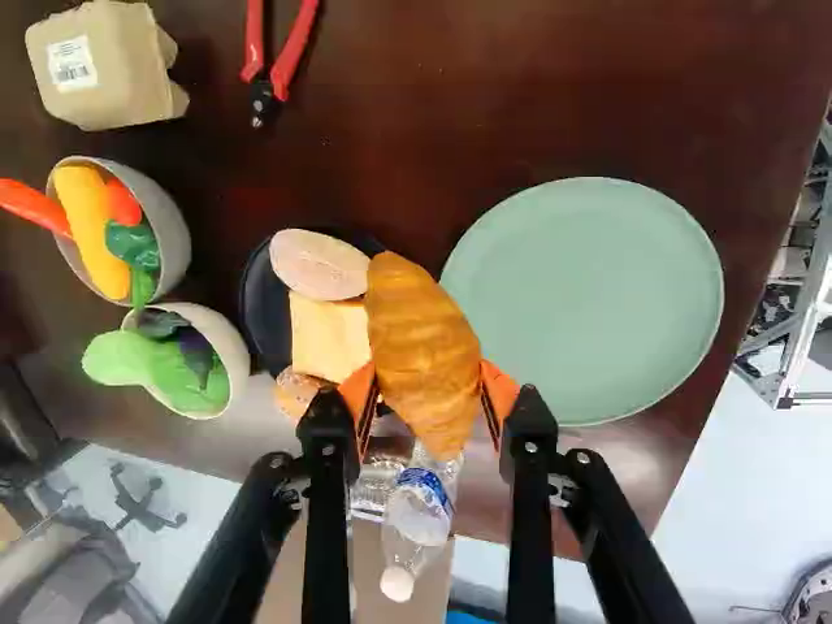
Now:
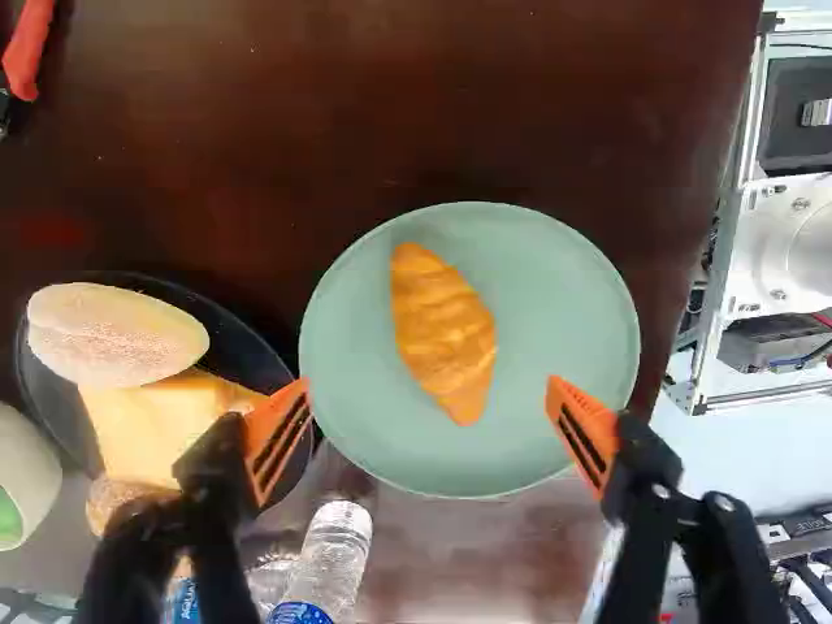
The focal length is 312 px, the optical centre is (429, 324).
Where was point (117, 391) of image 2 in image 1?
[316, 304]
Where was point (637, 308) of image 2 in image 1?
[723, 273]
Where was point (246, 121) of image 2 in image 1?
[428, 119]
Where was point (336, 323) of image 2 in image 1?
[468, 268]
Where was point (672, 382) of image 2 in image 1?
[759, 375]
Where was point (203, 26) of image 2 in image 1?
[410, 52]
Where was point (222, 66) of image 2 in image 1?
[419, 80]
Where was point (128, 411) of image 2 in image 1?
[319, 319]
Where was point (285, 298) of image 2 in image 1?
[431, 249]
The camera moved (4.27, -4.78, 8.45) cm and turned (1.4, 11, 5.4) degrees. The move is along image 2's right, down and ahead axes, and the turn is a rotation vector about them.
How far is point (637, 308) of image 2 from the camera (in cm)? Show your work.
In image 1: (723, 273)
Lens distortion: small
With the camera's turn undone = (723, 273) rotated by (-1.4, -11, -5.4) degrees = (621, 266)
Parallax in y = 266 - 308 = -42 px
Pixels from centre = 266 - 324 = -58 px
Depth = (focal length × move down - pixels from centre × move ahead) / parallax = (312 × (-4.78) - (-58) × 8.45) / (-42) = (-1491.36 - (-490.1)) / (-42) = -1001.26 / (-42) = 23.8 cm
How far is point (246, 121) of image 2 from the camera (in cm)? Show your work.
In image 1: (428, 119)
Lens distortion: small
With the camera's turn undone = (428, 119) rotated by (-1.4, -11, -5.4) degrees = (349, 129)
Parallax in x = 349 - 246 = 103 px
Pixels from centre = 349 - 429 = -80 px
Depth = (focal length × move right - pixels from centre × move ahead) / parallax = (312 × 4.27 - (-80) × 8.45) / 103 = (1332.24 - (-676)) / 103 = 2008.24 / 103 = 19.5 cm
